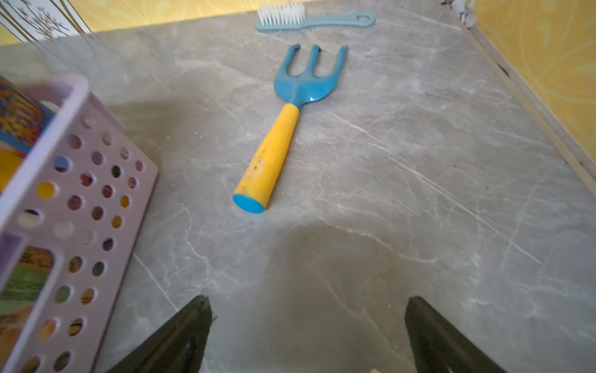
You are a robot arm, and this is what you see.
Before approaching the yellow handle @ (257, 183), how far must I move horizontally and vertically to be lined up? -> Move 3.6 cm left and 2.0 cm up to align with the yellow handle @ (257, 183).
how far forward must the claw go to be level with the yellow handle @ (257, 183) -> About 8.0 cm along the axis.
